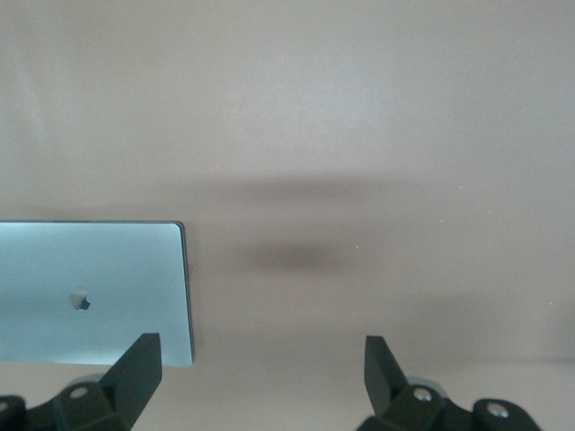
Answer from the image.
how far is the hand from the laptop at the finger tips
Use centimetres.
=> 41.0
